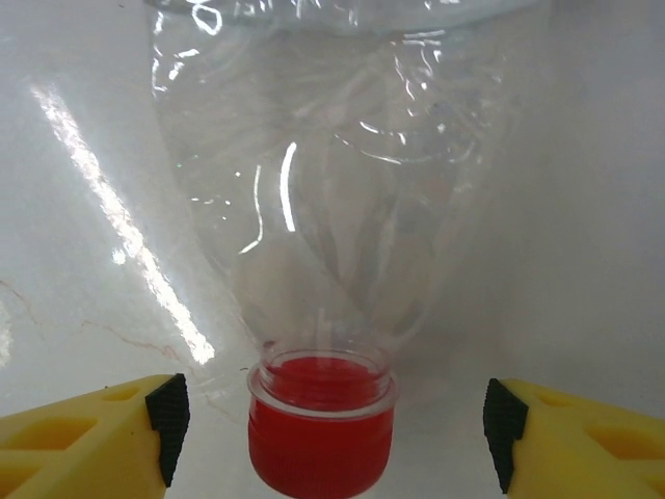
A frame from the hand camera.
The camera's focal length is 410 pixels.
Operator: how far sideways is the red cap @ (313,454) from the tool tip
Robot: 0.004 m to the left
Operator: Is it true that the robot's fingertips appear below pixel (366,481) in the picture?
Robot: no
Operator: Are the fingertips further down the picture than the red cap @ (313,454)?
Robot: no
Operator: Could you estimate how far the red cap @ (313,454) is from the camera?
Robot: 0.077 m
